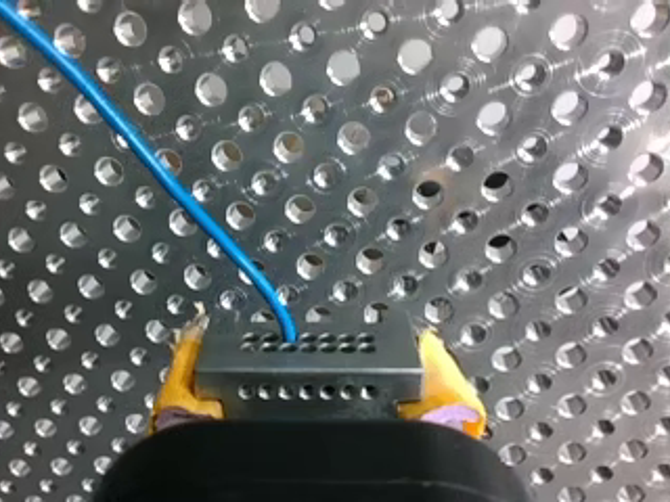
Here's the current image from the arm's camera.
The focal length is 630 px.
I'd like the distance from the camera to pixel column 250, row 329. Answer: 125 mm
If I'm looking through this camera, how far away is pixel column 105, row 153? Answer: 199 mm
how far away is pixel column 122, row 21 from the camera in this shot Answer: 183 mm
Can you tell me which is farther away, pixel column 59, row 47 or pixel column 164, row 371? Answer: Pixel column 164, row 371
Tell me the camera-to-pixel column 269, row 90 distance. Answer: 187 mm
